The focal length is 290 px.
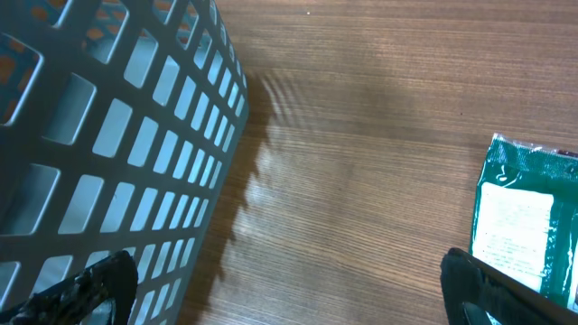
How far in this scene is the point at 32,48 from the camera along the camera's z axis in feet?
0.36

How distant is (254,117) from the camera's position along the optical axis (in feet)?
1.11

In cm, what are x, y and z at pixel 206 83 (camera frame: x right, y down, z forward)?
(-6.9, -6.5, 23.8)

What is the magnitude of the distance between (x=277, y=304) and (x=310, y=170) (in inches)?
5.39

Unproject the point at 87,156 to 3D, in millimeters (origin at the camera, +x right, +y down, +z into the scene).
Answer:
(-100, -3, 143)

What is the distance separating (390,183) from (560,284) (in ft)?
0.49

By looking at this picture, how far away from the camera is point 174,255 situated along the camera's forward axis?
247mm

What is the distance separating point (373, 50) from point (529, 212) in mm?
217

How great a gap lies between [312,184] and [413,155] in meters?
0.10

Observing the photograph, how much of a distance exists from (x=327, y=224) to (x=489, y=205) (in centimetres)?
14.4

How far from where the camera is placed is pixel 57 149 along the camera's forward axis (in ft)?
0.42

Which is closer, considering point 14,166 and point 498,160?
point 14,166

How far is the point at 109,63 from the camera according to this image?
0.473 feet

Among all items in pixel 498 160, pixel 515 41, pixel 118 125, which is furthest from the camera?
pixel 118 125

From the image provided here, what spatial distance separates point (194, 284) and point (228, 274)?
4.0cm

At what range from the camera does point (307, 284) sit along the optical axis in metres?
0.28

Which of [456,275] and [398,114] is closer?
[456,275]

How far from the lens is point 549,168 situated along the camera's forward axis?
25.2 cm

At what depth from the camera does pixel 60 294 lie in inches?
2.50

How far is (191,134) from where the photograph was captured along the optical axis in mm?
235

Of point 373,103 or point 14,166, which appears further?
point 373,103

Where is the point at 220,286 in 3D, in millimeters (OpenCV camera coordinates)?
(-72, 127, 300)

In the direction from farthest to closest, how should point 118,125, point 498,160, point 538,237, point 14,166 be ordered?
point 118,125
point 498,160
point 538,237
point 14,166
